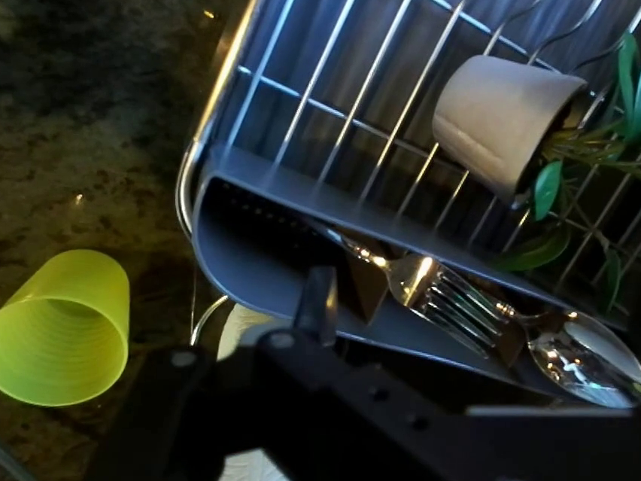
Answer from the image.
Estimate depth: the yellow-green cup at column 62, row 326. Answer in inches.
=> 15.3 in
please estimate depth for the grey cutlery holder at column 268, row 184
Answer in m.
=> 0.263 m
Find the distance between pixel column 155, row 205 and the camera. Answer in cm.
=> 39.5 cm
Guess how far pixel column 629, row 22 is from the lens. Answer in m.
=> 0.345 m
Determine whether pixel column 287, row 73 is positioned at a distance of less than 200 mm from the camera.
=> No
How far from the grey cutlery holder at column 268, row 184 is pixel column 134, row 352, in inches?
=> 9.5 in
